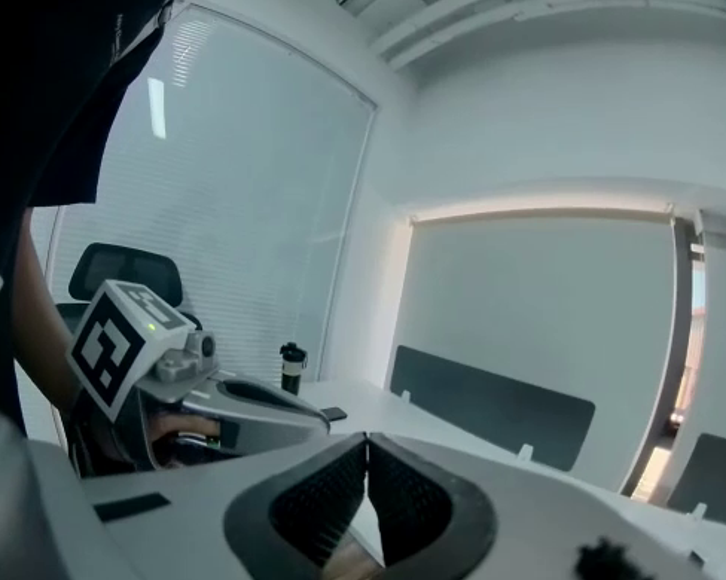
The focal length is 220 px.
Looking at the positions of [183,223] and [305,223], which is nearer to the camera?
[183,223]

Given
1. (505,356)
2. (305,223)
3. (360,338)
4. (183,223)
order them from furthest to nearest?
(360,338) > (305,223) > (505,356) > (183,223)

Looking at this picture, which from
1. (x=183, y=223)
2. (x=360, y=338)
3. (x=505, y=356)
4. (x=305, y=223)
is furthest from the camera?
(x=360, y=338)

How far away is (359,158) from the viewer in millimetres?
1187

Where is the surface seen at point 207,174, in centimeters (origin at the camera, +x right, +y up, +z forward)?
(-57.8, 44.5, 71.9)

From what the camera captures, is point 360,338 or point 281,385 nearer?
point 281,385

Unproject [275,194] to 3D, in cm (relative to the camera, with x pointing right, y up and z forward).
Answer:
(-36.8, 41.4, 90.7)

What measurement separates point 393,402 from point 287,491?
97.6 cm

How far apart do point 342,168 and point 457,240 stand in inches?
27.67

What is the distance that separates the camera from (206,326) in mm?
744

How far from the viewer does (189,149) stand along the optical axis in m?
0.662

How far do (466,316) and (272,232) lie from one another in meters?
0.949

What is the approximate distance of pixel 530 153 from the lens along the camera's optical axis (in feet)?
2.520

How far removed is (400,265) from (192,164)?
1.151m

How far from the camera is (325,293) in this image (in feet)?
3.570

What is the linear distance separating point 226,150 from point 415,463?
1079 mm

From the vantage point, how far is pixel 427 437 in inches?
24.73

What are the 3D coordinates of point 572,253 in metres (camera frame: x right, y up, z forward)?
(0.843, 0.173, 0.715)

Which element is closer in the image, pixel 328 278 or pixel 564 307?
pixel 564 307

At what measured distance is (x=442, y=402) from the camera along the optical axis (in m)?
0.792

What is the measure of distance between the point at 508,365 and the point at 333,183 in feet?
3.836

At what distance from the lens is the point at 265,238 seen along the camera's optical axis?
2.923 ft

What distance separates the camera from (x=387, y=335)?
133.5 centimetres
